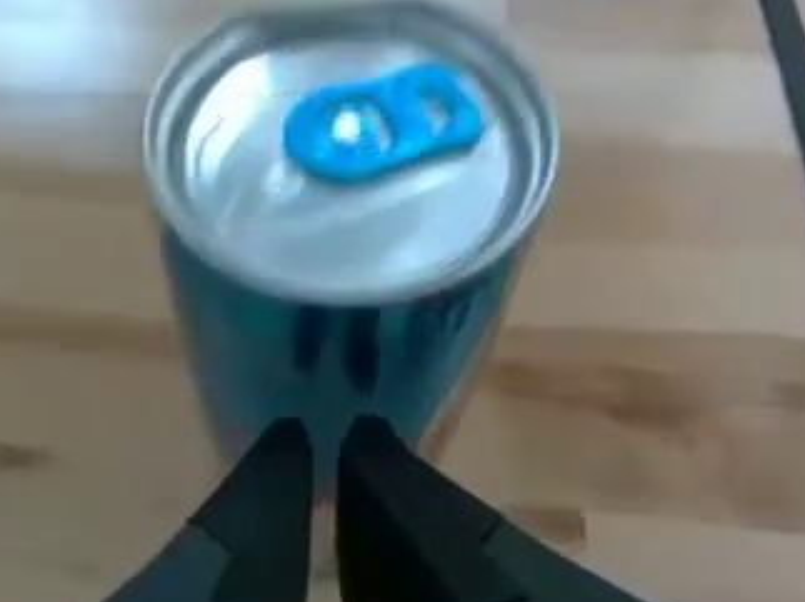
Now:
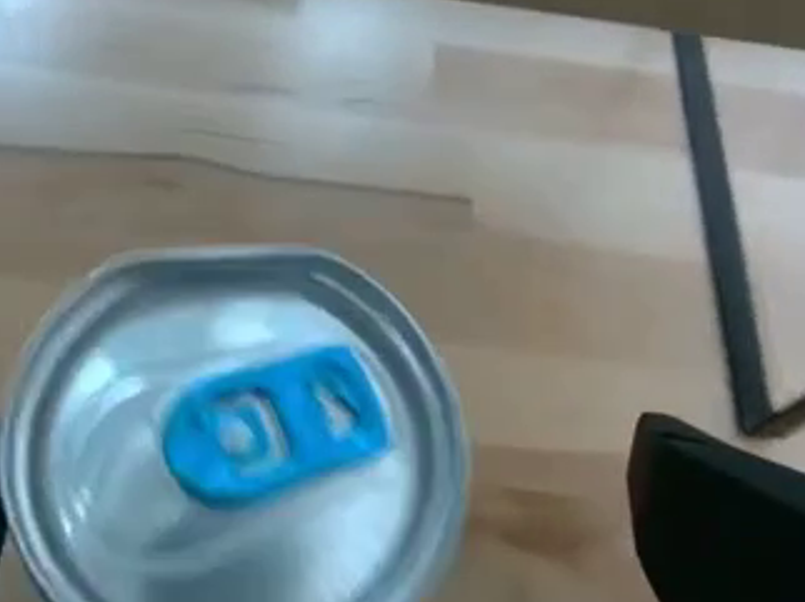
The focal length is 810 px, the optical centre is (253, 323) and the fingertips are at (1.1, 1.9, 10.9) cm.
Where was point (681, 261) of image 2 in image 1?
[773, 151]
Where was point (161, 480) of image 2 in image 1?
[283, 167]
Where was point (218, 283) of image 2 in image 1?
[332, 36]
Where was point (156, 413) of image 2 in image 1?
[278, 115]
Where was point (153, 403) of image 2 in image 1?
[276, 111]
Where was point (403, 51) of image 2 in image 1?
out of view
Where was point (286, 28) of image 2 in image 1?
out of view
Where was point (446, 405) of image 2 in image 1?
[536, 110]
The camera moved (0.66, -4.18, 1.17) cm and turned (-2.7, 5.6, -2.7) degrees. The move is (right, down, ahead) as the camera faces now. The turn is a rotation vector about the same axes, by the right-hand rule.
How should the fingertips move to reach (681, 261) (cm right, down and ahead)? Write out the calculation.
In image 1: (773, 151)
Lens distortion: small
Corrected for the turn = (773, 151) rotated by (2.7, -5.6, 2.7) degrees = (680, 143)
Parallax in y = 143 − 261 = -118 px
Pixels from centre = 143 − 323 = -180 px
Depth = (focal length × move down − pixels from centre × move ahead) ÷ parallax = (810 × (-4.18) − (-180) × 1.17) ÷ (-118) = (-3385.8 − (-210.6)) ÷ (-118) = -3175.2 ÷ (-118) = 26.9 cm
Right of the camera = (x − centre x) × depth ÷ focal length = (681 − 253) × 26.9 ÷ 810 = 14.2 cm
Down from the camera = (y − centre y) × depth ÷ focal length = (261 − 323) × 26.9 ÷ 810 = -2.1 cm
Offset = (right, down, depth) − fingertips = (14.2, -2.1, 26.9) − (1.1, 1.9, 10.9) = (13.1, -4.0, 16.0) cm
Would the fingertips close on that exact spot? no
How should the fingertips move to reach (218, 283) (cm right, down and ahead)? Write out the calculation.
In image 1: (332, 36)
Lens distortion: small
Corrected for the turn = (332, 36) rotated by (2.7, -5.6, 2.7) degrees = (268, -4)
Parallax in y = -4 − 283 = -287 px
Pixels from centre = -4 − 323 = -327 px
Depth = (focal length × move down − pixels from centre × move ahead) ÷ parallax = (810 × (-4.18) − (-327) × 1.17) ÷ (-287) = (-3385.8 − (-382.59)) ÷ (-287) = -3003.21 ÷ (-287) = 10.5 cm
Right of the camera = (x − centre x) × depth ÷ focal length = (218 − 253) × 10.5 ÷ 810 = -0.5 cm
Down from the camera = (y − centre y) × depth ÷ focal length = (283 − 323) × 10.5 ÷ 810 = -0.5 cm
Offset = (right, down, depth) − fingertips = (-0.5, -0.5, 10.5) − (1.1, 1.9, 10.9) = (-1.6, -2.4, -0.4) cm
Would the fingertips close on that exact spot? no
